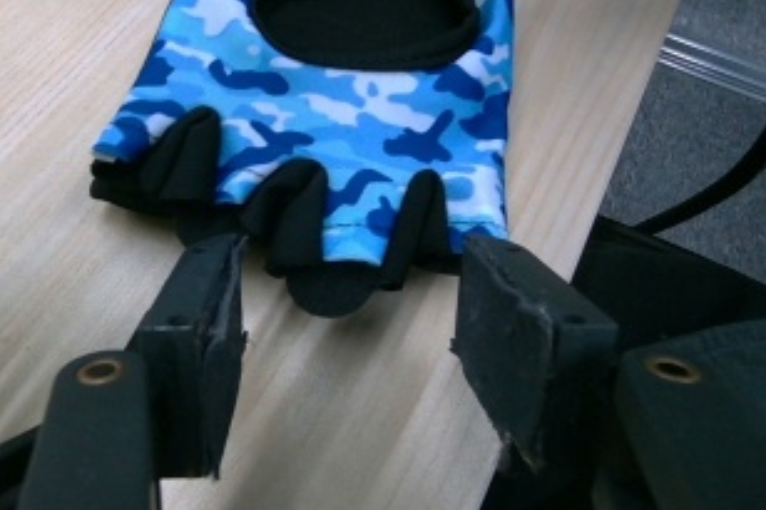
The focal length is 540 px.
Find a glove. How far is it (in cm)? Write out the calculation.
Position in the image: (307, 130)
Edge pixels: (110, 126), (506, 126)
Size in pixels = 506 - 110 = 396 px
Actual size ≈ 9.8 cm
Depth = focal length * actual size / size in pixels = 540 * 9.8 / 396 = 13.4 cm
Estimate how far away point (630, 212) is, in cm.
94.0
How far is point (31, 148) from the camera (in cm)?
14.1
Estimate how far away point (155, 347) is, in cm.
6.9
